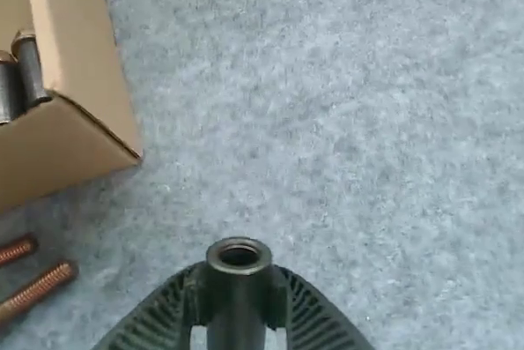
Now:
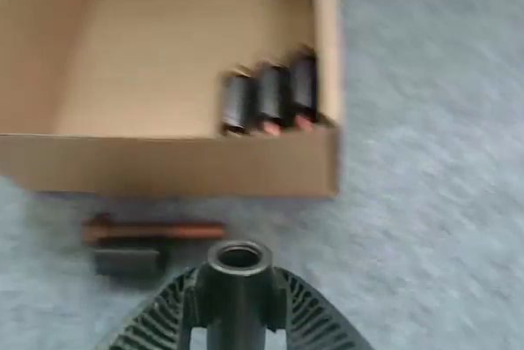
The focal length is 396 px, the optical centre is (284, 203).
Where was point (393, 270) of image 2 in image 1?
[218, 218]
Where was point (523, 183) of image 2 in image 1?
[324, 82]
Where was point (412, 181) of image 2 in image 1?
[215, 117]
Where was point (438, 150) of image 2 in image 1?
[233, 75]
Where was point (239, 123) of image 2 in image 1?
[5, 118]
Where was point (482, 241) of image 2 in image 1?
[297, 156]
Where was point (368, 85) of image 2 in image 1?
[146, 27]
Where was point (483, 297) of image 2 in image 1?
[310, 214]
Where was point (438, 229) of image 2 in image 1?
[252, 160]
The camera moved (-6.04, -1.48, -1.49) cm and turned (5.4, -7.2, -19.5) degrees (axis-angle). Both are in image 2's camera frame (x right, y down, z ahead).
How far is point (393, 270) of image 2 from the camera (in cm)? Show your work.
Same point in image 1: (218, 218)
Lens distortion: small
Corrected for the turn = (218, 218) rotated by (-5.4, 7.2, 19.5) degrees = (260, 240)
Parallax in x = 260 − 393 = -133 px
Pixels from centre = 260 − 284 = -24 px
Depth = (focal length × move right − pixels from centre × move ahead) / parallax = (396 × (-6.04) − (-24) × (-1.49)) / (-133) = (-2391.84 − 35.76) / (-133) = -2427.6 / (-133) = 18.3 cm
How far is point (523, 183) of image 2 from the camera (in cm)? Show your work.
Same point in image 1: (324, 82)
Lens distortion: small
Corrected for the turn = (324, 82) rotated by (-5.4, 7.2, 19.5) degrees = (405, 147)
Parallax in x = 405 − 523 = -118 px
Pixels from centre = 405 − 284 = 121 px
Depth = (focal length × move right − pixels from centre × move ahead) / parallax = (396 × (-6.04) − 121 × (-1.49)) / (-118) = (-2391.84 − (-180.29)) / (-118) = -2211.55 / (-118) = 18.7 cm
